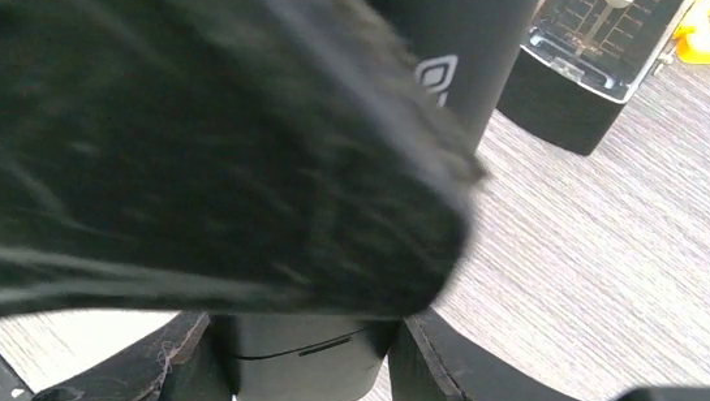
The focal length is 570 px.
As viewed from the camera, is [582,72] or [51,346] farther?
[51,346]

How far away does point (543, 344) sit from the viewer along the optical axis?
365mm

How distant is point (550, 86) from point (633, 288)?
142mm

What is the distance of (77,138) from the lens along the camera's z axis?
0.127 ft

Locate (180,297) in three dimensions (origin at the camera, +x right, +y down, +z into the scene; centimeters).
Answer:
(-1.5, 0.8, 4.8)

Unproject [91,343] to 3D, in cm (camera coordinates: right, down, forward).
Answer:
(-18.1, 9.8, 37.1)

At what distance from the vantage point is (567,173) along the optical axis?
0.395m

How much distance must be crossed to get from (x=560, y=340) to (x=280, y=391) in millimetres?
291

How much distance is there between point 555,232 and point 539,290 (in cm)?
4.1

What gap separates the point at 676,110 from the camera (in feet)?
1.332

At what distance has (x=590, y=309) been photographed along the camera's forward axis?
37.0 centimetres

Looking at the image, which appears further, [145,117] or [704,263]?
[704,263]

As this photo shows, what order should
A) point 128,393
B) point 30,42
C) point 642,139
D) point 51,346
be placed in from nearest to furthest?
1. point 30,42
2. point 128,393
3. point 51,346
4. point 642,139

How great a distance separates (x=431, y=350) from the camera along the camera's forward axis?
0.316ft

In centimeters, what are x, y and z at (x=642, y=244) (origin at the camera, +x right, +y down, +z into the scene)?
(19.0, 2.9, 38.1)

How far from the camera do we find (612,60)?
0.332 metres

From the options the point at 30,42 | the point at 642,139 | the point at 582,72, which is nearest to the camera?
the point at 30,42

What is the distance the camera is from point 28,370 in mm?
367

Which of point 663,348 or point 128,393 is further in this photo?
point 663,348

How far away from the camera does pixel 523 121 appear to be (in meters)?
0.398

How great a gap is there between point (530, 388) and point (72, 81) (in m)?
0.072

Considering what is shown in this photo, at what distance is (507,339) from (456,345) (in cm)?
28.6

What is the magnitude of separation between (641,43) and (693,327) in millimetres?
185
